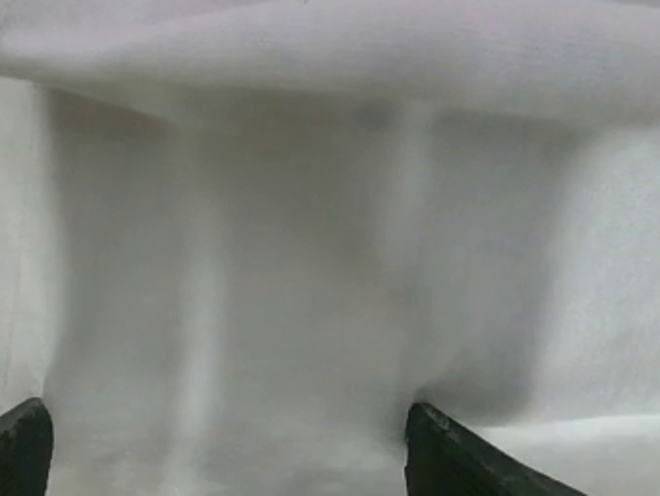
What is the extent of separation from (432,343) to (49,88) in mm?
81

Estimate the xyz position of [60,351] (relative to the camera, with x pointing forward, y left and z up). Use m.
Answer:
(0.139, 0.052, -0.020)

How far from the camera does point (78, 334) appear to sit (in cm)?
13.8

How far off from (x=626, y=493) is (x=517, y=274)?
5.2 cm

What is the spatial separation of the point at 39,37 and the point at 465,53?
0.210 feet

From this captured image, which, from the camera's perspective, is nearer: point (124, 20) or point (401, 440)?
point (124, 20)

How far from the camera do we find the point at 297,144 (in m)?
0.13

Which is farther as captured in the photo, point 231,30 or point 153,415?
point 153,415

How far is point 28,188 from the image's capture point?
0.13 metres

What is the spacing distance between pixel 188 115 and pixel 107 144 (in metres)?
0.02

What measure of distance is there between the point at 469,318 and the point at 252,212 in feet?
0.14

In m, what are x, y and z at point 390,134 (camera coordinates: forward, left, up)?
(0.126, -0.009, 0.018)

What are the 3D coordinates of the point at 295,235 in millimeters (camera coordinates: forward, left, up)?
(133, 6, 2)

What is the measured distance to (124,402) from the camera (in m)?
0.14

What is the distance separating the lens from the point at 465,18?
0.12m

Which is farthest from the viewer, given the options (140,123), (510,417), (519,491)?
(510,417)

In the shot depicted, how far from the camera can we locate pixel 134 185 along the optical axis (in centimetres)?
12.9

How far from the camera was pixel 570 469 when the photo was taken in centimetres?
15.0

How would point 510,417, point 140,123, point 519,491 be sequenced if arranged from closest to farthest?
point 519,491 → point 140,123 → point 510,417

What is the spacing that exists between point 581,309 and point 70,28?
9.6cm

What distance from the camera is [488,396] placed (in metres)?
0.14

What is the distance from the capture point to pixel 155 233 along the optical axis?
13.2 cm

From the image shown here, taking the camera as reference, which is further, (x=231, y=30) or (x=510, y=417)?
(x=510, y=417)
